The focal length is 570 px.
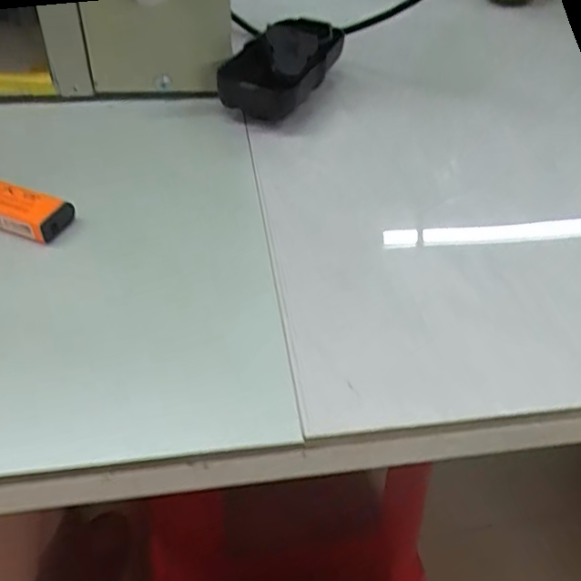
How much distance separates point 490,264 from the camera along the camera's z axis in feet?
2.347

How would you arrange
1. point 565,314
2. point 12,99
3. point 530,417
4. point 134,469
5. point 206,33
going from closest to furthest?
1. point 134,469
2. point 530,417
3. point 206,33
4. point 12,99
5. point 565,314

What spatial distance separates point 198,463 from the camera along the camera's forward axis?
0.201m

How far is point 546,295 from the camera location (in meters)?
0.813

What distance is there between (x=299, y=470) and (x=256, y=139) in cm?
21.0

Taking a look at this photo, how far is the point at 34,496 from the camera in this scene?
19.9cm

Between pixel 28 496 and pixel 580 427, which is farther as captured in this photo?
pixel 580 427

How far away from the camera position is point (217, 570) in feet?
2.670

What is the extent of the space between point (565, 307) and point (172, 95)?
67.2cm

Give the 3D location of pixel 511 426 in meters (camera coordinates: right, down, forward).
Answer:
(0.085, 0.052, 0.218)

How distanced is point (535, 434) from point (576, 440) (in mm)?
22

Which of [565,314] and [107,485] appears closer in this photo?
[107,485]

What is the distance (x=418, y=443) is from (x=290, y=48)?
26.6 cm

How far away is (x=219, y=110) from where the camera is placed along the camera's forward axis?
360 mm

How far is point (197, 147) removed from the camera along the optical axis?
1.192ft

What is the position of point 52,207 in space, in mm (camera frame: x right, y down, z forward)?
(-110, -38, 262)

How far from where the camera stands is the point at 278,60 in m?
0.371

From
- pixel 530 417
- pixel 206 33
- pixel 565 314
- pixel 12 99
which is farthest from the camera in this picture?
pixel 565 314

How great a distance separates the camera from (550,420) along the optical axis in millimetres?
219

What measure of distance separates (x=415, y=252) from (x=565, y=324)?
1.082ft

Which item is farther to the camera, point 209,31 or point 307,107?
point 307,107

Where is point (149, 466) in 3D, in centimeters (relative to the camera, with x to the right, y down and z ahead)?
(-4.9, 6.1, 19.7)

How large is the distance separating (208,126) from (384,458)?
0.774 ft
